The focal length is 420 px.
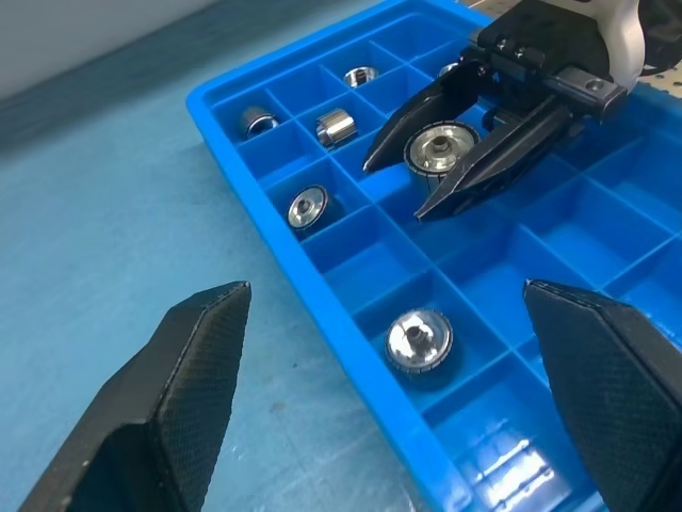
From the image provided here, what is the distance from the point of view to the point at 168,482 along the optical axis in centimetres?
6.2

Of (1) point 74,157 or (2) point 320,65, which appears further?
(1) point 74,157

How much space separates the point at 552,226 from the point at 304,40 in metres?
0.238

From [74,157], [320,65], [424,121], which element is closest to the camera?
[424,121]

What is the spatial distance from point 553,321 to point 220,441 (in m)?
0.073

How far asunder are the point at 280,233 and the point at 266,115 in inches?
5.59

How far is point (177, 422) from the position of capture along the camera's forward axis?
0.063 meters

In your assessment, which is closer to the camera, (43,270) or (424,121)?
(424,121)

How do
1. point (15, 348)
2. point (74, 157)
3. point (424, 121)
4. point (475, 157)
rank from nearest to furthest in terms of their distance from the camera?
point (475, 157), point (424, 121), point (15, 348), point (74, 157)

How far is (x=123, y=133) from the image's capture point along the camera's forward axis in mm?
421

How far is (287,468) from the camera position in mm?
203

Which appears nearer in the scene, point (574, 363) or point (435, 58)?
point (574, 363)

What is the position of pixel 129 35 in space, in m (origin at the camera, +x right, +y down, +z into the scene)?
(-0.277, -0.294, 0.532)

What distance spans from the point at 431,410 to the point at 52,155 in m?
0.454

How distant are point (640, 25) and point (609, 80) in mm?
37

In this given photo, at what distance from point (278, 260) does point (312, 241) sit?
1.39 inches

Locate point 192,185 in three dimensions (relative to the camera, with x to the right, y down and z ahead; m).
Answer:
(-0.124, -0.063, 0.344)

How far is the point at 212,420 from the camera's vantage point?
7.6 cm

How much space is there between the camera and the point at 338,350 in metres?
0.174

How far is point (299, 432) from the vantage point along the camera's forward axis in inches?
8.33

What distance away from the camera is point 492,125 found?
0.208 metres

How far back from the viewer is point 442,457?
0.466ft

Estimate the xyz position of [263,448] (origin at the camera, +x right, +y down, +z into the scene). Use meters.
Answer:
(-0.040, 0.095, 0.210)
